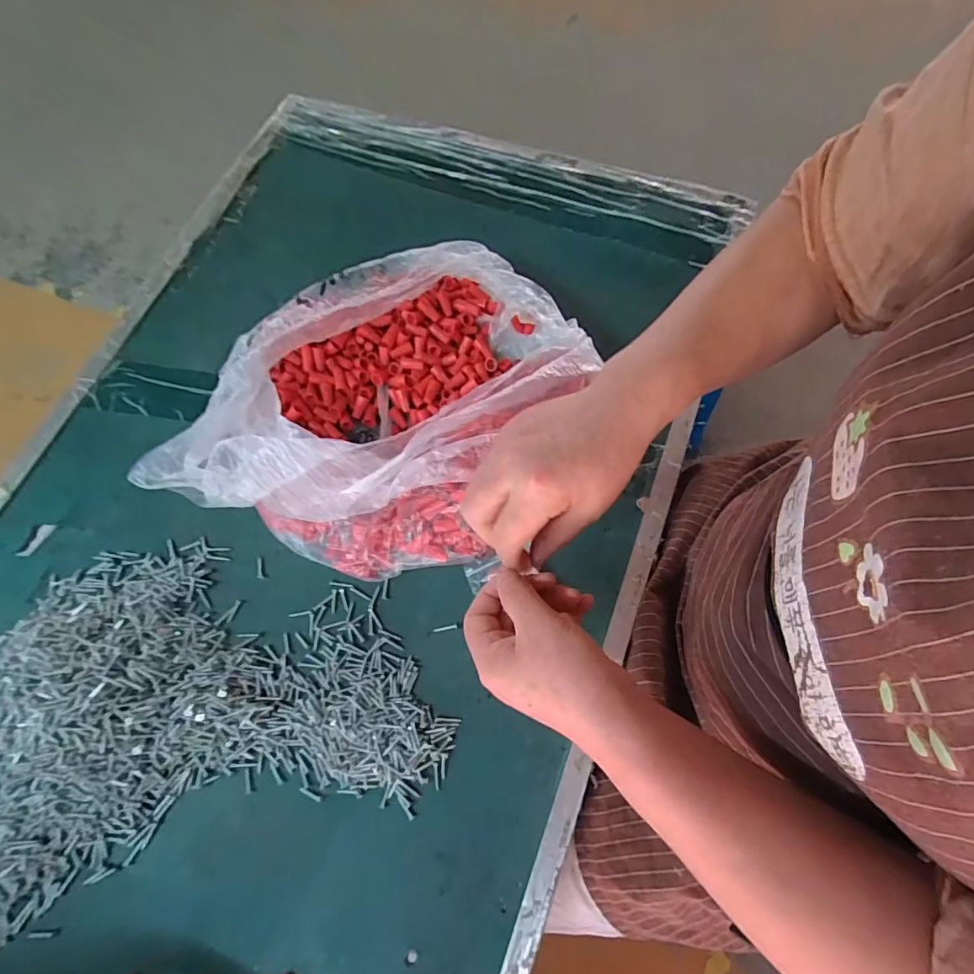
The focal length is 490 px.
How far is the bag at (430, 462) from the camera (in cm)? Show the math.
Endpoints: (480, 243), (294, 551)
Actual size ~ 32.4 cm
Size in the image = sqrt((480 - 294)**2 + (551 - 243)**2) = 360 px
Depth = focal length * actual size / size in the image = 490 * 32.4 / 360 = 44.1 cm
